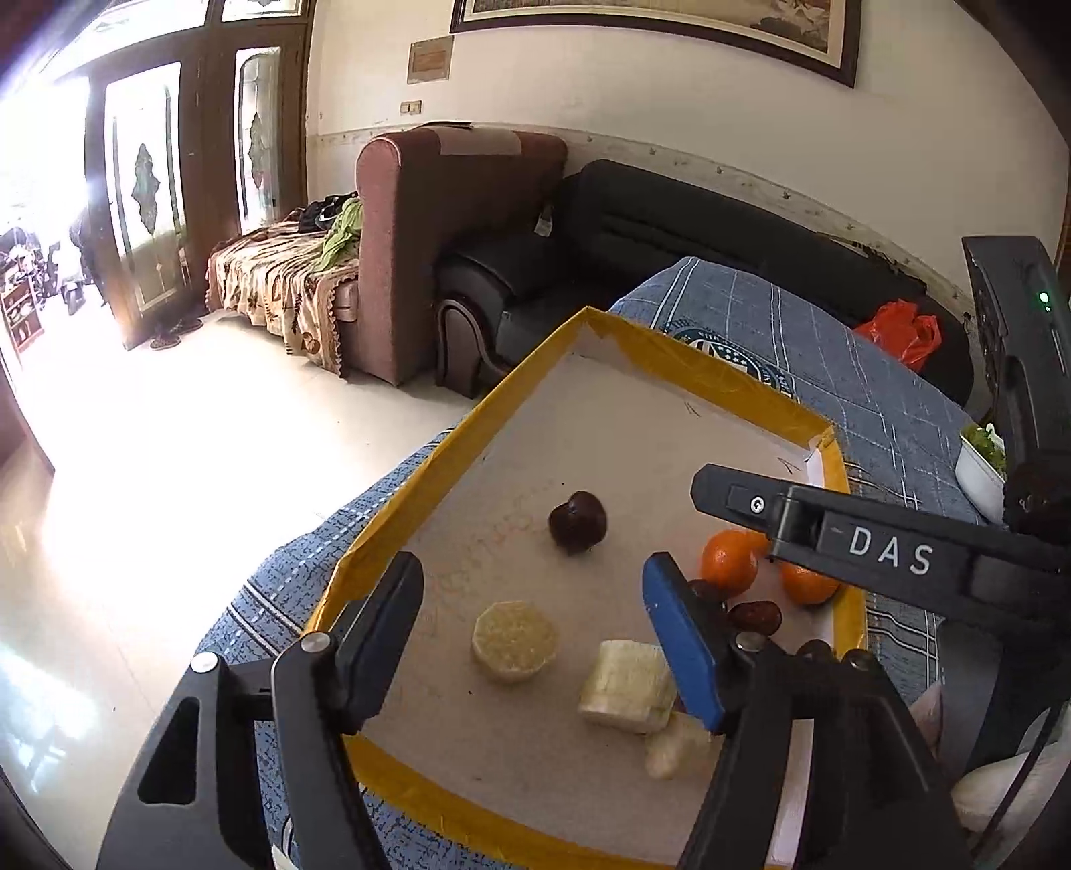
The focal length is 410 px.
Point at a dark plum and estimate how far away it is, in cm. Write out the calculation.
Location: (578, 523)
Endpoints: (554, 543), (602, 505)
Size in the image = sqrt((602 - 554)**2 + (543 - 505)**2) = 61 px
Physical size ~ 2.9 cm
Distance = focal length * physical size / size in the image = 410 * 2.9 / 61 = 19.5 cm
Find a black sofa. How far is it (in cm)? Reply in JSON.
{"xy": [670, 228], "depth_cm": 132.3}
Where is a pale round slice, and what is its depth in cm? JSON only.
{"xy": [514, 641], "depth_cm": 13.3}
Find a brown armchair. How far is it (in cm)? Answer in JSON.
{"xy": [442, 228], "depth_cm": 115.9}
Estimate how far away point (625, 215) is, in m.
1.371
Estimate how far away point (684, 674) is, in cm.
7.7
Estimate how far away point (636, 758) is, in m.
0.130
